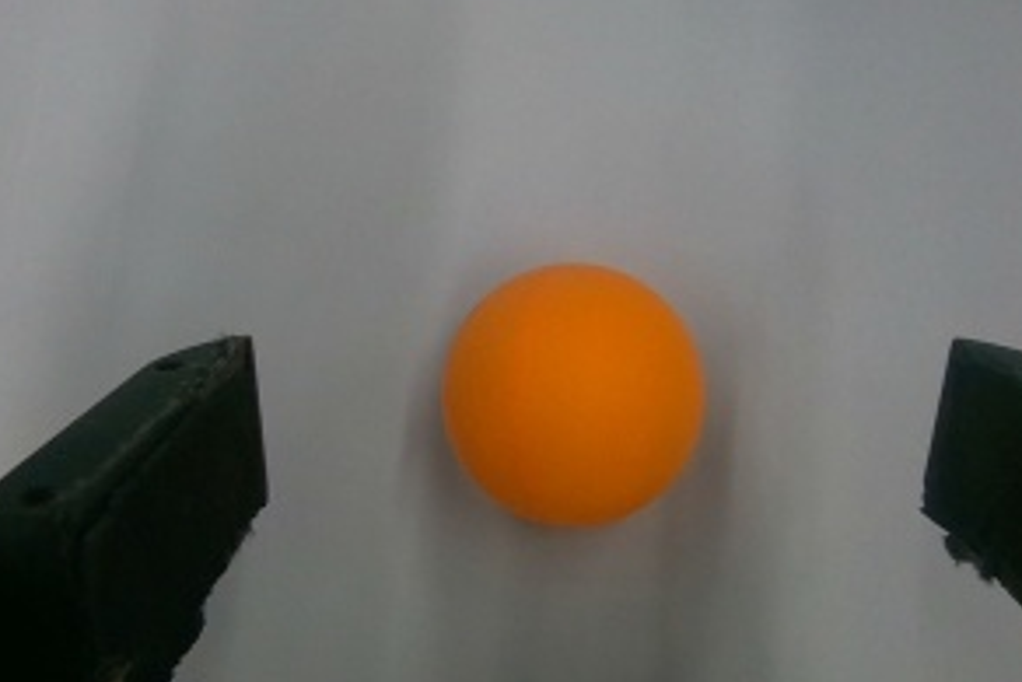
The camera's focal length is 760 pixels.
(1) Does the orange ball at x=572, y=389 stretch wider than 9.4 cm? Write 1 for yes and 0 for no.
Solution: 0
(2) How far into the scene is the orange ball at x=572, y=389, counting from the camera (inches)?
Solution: 4.0 in
